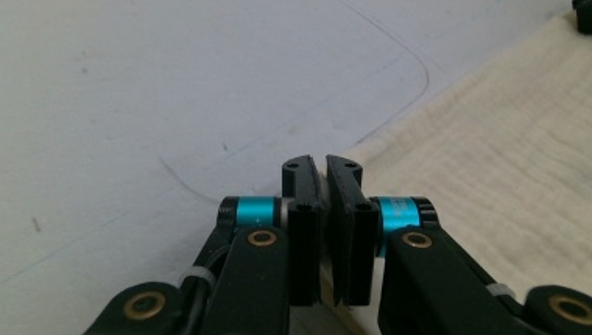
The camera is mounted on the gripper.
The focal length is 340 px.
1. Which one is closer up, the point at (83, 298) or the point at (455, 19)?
The point at (83, 298)
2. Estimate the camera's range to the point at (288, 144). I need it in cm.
~13.8 centimeters
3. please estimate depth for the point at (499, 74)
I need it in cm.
~19.5 centimeters
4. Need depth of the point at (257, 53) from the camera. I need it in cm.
~16.8 centimeters
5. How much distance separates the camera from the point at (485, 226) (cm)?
~13.2 centimeters
